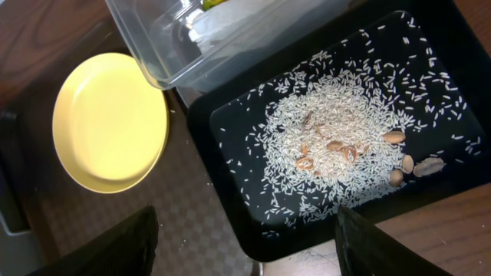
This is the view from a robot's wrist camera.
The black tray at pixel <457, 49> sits 264 millimeters from the gripper's fingertips.
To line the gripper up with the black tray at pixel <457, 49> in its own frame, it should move 196 millimeters right and 50 millimeters up.
